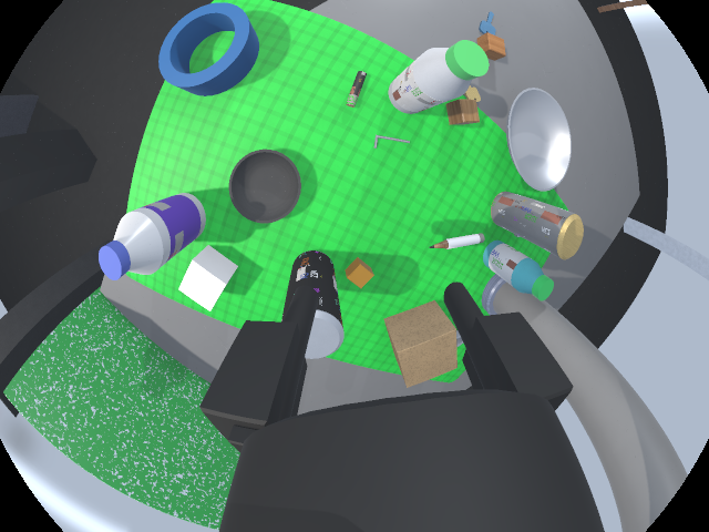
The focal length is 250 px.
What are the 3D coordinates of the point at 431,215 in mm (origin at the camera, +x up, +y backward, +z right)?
(65, -301, 99)

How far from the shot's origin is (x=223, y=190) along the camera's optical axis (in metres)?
0.251

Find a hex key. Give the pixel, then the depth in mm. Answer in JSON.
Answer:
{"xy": [387, 137], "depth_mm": 251}

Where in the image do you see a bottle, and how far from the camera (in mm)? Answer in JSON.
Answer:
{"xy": [438, 77], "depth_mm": 140}

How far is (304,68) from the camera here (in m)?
0.206

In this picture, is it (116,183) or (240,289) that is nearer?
(240,289)

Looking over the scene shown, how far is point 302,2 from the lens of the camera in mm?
634

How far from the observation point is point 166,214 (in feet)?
0.598

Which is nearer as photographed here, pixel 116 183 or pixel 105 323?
pixel 105 323

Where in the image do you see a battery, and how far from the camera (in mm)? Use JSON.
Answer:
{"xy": [356, 89], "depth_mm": 217}

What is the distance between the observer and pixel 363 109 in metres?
0.236

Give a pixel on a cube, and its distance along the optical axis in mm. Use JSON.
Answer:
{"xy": [359, 273], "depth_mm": 294}

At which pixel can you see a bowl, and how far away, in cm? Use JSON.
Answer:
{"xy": [265, 186], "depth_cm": 25.5}

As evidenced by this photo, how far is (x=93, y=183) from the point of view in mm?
774

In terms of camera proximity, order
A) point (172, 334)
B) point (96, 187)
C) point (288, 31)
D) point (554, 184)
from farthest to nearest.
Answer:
point (96, 187) > point (172, 334) > point (554, 184) > point (288, 31)

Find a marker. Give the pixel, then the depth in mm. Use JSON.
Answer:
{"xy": [460, 242], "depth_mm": 307}

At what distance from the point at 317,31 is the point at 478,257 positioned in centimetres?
37.4

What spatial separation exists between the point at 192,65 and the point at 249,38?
9.5 cm

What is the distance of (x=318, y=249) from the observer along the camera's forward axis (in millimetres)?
300

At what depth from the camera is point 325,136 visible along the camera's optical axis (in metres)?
0.245

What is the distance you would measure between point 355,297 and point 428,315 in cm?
10.7

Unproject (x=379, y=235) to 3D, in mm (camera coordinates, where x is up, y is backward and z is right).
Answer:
(38, -303, 31)

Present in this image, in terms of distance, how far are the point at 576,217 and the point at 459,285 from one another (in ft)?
0.653
